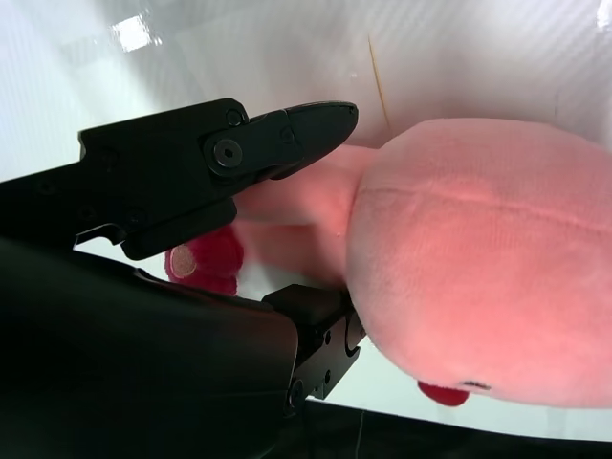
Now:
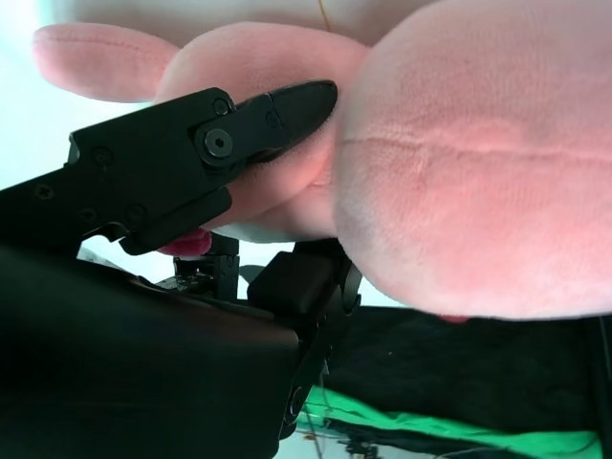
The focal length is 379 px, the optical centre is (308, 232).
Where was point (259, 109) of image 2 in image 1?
moved
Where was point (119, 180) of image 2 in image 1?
on the gripper
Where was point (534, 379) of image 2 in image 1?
out of view
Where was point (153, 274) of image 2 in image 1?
hidden
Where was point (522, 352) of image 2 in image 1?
out of view
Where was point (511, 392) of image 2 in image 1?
out of view
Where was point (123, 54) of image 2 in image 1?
hidden
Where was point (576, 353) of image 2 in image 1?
out of view
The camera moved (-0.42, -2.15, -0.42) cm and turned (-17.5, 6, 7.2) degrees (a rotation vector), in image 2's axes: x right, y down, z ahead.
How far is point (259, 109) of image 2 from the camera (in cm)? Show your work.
Same point in image 1: it moved, so can't triangulate
Depth ≈ 8.5 cm
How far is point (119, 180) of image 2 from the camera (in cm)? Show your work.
Same point in image 1: it moves with the camera, so can't triangulate
Depth ≈ 7.0 cm
